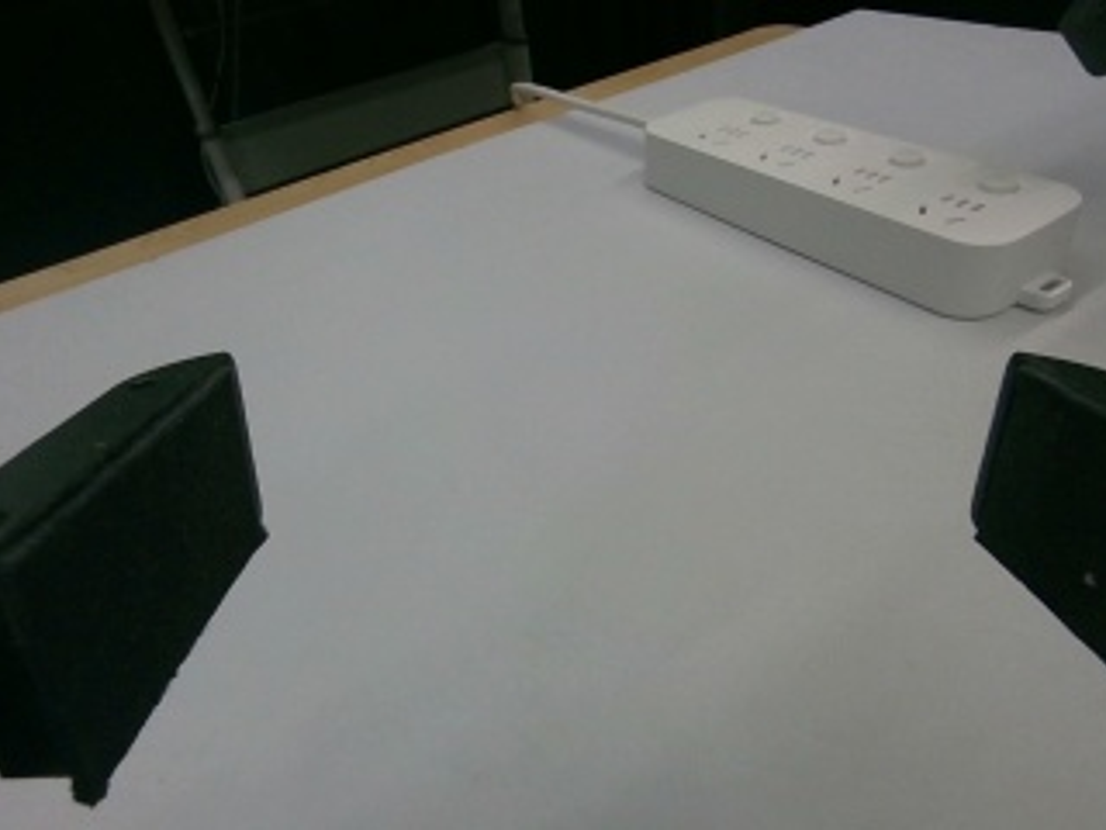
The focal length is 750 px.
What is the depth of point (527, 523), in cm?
22.7
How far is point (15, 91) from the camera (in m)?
1.09
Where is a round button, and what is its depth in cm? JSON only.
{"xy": [907, 157], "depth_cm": 32.6}
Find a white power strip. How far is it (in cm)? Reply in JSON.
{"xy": [948, 229], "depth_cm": 27.4}
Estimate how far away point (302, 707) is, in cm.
18.8
